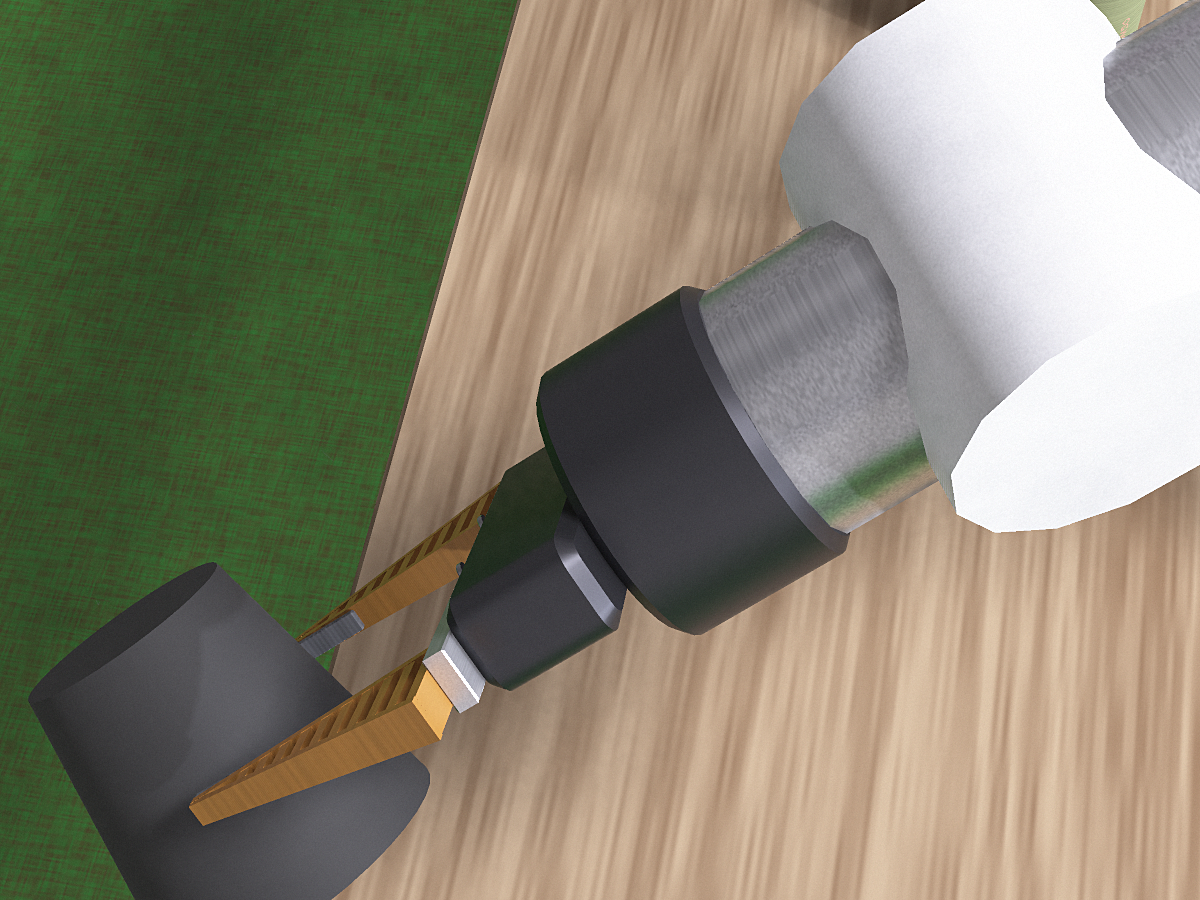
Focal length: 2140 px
- the cup at (x=198, y=725) z-depth: 51.7 centimeters
- straight-line distance pixel (x=1038, y=214) to the cup at (x=198, y=725): 23.2 centimeters
- proximity winner pixel (x=482, y=649) vs pixel (x=1130, y=14): pixel (x=482, y=649)
- pixel (x=1038, y=214) vs pixel (x=513, y=491) closest: pixel (x=1038, y=214)
- lens-to-pixel (x=421, y=814) distance: 69.3 centimeters
